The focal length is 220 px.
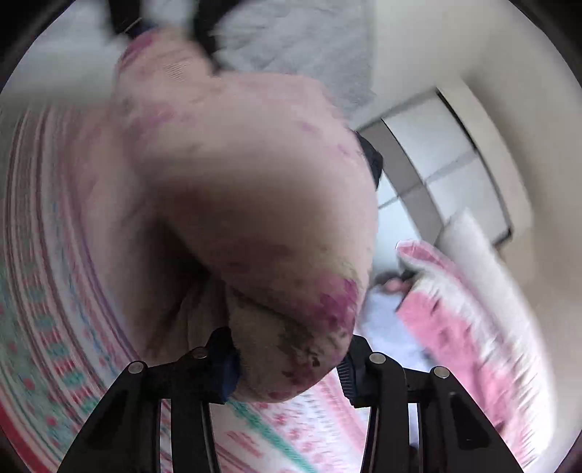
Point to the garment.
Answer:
[236, 189]

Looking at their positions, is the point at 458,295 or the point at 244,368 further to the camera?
the point at 458,295

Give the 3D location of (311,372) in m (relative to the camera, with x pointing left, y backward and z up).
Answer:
(-0.008, -0.076, -0.045)

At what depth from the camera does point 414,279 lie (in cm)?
43.2

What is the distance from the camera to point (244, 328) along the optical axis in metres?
0.087

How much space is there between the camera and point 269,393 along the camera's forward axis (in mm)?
81

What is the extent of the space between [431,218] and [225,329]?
219.7 cm

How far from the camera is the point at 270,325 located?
0.274 ft

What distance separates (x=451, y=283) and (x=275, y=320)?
1.654ft

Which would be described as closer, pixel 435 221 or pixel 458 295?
pixel 458 295

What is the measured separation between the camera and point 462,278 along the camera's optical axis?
416 millimetres

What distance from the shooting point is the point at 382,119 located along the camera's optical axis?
1.815m

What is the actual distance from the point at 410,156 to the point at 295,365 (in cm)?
226.8

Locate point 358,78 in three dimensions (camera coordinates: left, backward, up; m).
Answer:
(-0.384, -0.951, 0.997)

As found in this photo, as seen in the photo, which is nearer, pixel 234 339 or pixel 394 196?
pixel 234 339

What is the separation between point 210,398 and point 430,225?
222.0 centimetres

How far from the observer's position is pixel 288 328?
0.265ft

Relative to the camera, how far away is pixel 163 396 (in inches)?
2.32
